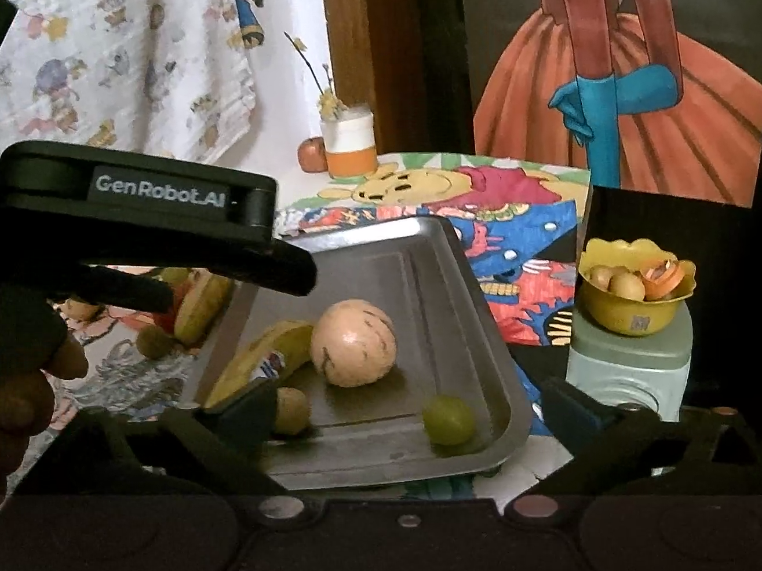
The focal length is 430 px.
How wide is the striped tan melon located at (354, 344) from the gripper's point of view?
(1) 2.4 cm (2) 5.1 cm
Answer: 2
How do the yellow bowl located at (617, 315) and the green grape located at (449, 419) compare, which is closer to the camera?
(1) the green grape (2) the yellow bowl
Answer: 1
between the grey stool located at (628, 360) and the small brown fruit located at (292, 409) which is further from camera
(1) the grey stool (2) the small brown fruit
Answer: 1
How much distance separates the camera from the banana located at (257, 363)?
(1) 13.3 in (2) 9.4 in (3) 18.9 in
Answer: 2
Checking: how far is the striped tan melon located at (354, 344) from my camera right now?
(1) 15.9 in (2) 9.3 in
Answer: 2
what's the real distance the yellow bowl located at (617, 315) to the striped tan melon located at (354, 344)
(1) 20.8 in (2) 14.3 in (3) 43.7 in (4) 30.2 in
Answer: 1
